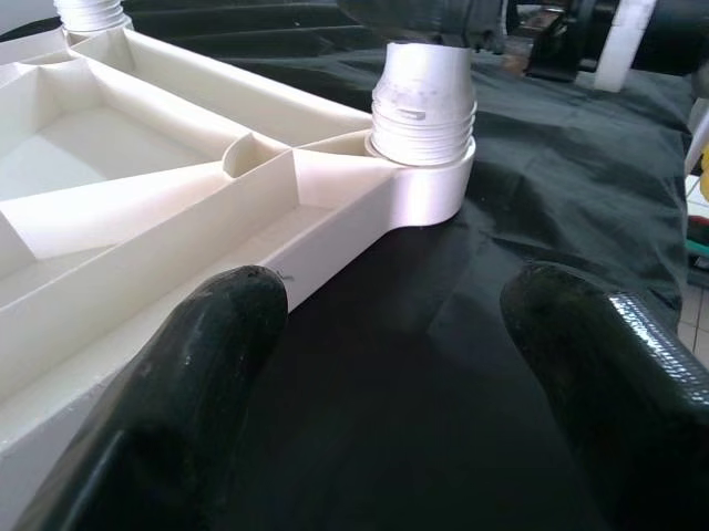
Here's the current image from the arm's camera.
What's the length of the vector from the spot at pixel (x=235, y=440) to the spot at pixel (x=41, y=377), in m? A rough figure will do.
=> I'd say 0.14 meters.
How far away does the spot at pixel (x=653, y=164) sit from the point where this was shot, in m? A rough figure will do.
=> Around 0.30 meters.
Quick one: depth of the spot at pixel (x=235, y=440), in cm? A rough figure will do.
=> Roughly 7 centimeters from the viewpoint.
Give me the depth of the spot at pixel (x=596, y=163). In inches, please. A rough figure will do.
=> Roughly 12 inches.
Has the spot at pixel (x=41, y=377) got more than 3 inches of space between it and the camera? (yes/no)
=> Yes.
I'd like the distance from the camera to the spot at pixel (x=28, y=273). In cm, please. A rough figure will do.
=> I'd estimate 21 centimeters.
